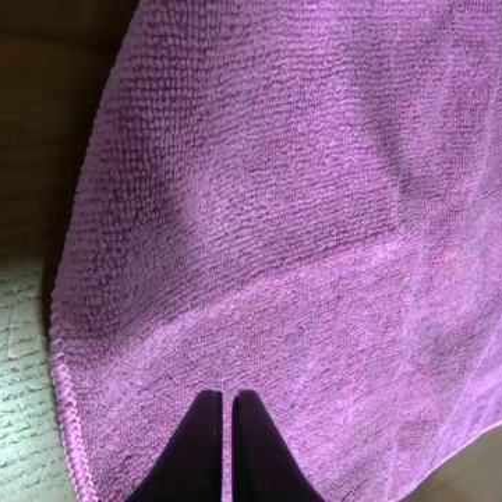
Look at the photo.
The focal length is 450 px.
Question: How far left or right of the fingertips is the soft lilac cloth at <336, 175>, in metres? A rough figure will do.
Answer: right by 0.04

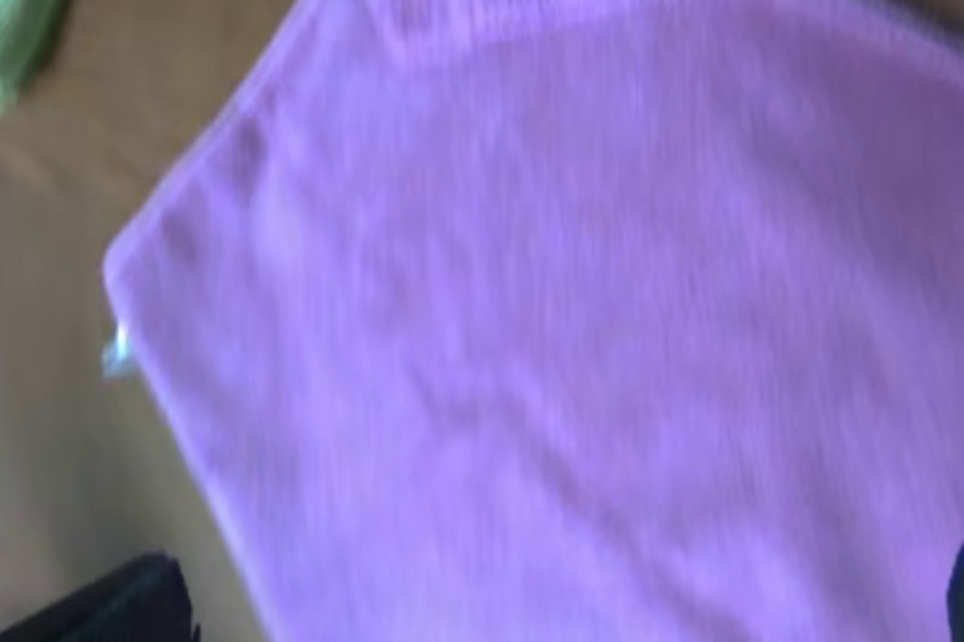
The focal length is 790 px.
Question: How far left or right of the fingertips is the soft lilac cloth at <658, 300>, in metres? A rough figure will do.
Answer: right by 0.03

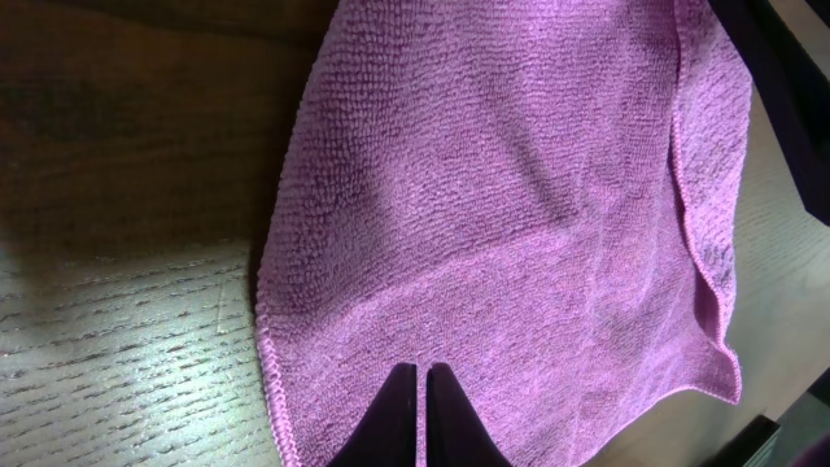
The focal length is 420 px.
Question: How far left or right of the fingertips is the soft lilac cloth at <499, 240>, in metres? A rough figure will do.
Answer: right by 0.03

